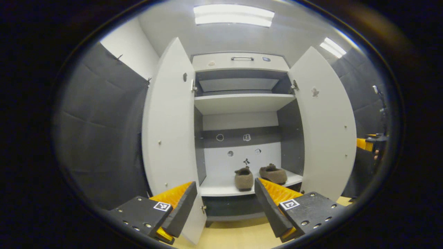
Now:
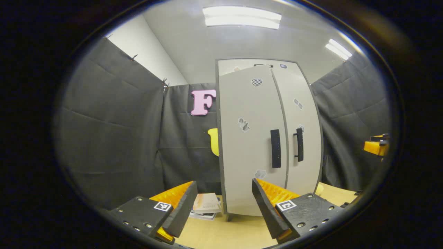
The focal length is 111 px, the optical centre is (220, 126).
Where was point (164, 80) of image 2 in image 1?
[148, 79]
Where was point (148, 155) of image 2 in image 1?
[128, 155]
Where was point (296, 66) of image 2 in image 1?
[281, 60]
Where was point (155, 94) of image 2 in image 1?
[138, 94]
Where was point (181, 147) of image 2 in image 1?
hidden
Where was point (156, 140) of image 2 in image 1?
[137, 141]
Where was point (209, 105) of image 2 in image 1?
hidden
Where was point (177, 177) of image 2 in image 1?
hidden
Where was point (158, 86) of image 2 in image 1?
[142, 85]
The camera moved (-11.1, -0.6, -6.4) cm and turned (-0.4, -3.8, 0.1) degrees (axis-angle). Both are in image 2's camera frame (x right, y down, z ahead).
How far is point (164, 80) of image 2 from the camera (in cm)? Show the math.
Match in image 1: (148, 79)
Lens distortion: too large to triangulate
Depth ≈ 125.4 cm
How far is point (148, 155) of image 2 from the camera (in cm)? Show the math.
Match in image 1: (128, 155)
Lens distortion: too large to triangulate
Depth ≈ 80.5 cm
